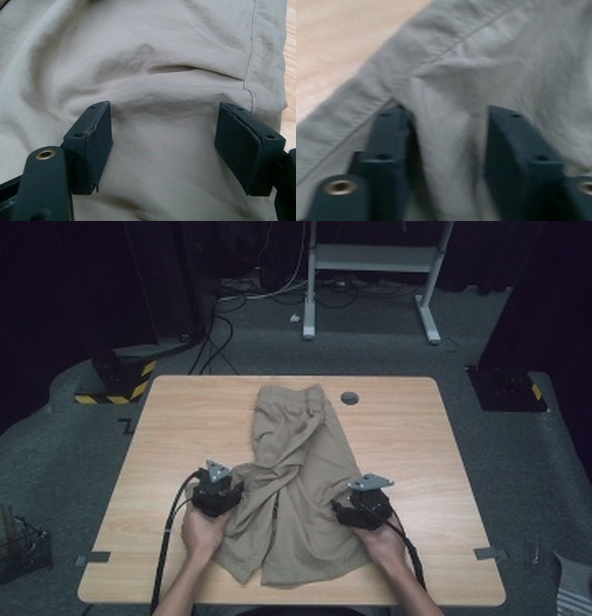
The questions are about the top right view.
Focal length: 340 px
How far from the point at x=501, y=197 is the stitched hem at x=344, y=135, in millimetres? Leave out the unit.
48
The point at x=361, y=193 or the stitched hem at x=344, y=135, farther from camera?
stitched hem at x=344, y=135
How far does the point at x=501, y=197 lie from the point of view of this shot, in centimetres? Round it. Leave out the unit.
9
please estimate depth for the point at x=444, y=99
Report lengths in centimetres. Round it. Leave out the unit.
12
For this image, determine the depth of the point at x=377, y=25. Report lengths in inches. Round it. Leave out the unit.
6
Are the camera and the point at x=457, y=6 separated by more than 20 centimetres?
no
